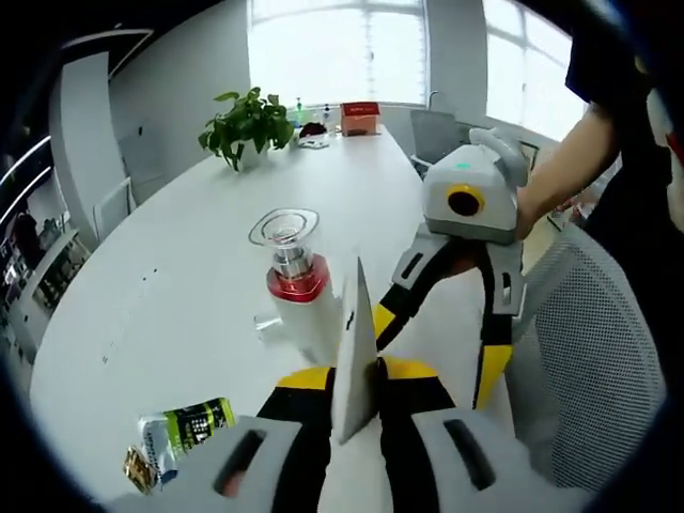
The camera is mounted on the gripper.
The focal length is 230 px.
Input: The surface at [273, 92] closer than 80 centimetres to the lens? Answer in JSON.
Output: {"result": false}
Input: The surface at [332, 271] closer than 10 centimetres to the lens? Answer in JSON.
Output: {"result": false}
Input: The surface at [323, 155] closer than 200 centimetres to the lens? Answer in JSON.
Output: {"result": true}
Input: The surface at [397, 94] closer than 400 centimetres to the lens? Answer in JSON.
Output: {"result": true}
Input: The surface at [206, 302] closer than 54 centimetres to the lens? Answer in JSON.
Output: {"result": true}
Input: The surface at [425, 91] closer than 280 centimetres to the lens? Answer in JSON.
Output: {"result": true}
